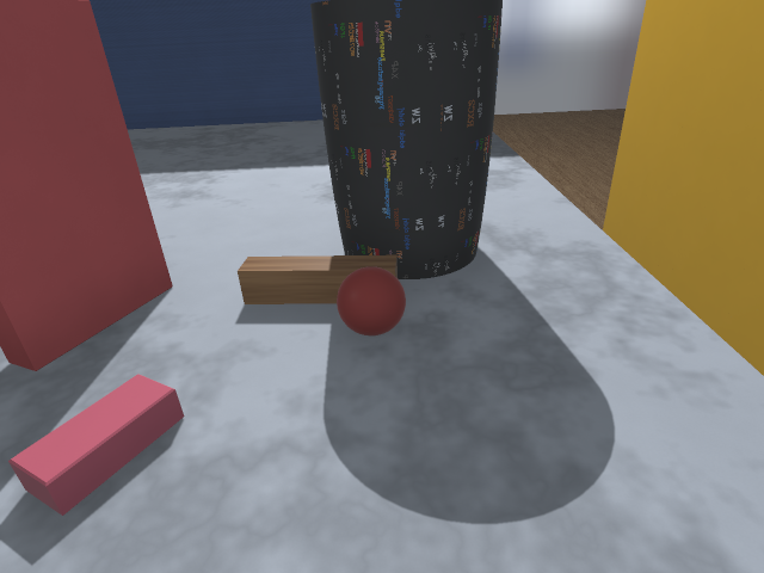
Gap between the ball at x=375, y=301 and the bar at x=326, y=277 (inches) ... 0.4
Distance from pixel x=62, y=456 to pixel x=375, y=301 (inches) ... 5.9
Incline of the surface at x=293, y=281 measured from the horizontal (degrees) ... 90
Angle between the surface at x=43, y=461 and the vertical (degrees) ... 90
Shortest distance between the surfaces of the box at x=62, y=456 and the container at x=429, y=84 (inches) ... 6.4
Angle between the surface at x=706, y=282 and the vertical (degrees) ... 0
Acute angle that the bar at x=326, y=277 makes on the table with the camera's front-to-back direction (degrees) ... 85
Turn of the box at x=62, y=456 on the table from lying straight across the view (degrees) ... 62
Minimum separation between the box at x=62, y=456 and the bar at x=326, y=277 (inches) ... 3.8
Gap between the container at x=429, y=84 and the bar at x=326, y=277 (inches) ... 0.4
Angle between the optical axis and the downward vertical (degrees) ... 61
